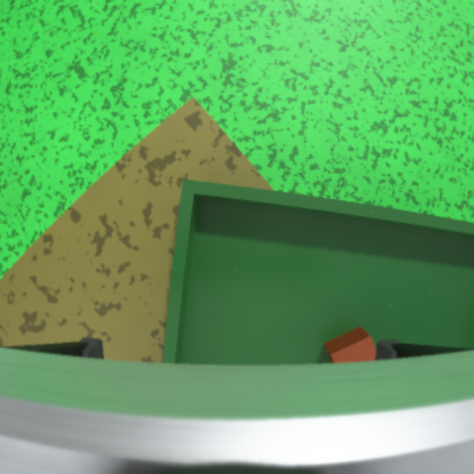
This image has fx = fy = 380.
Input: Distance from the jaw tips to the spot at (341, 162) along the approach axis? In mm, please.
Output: 110
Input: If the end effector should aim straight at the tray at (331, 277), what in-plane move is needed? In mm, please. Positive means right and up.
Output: 60, 14
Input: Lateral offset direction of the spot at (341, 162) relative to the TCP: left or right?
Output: right
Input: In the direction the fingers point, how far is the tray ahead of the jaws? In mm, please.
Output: 107
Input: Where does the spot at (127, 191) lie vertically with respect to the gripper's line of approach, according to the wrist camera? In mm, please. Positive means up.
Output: 71
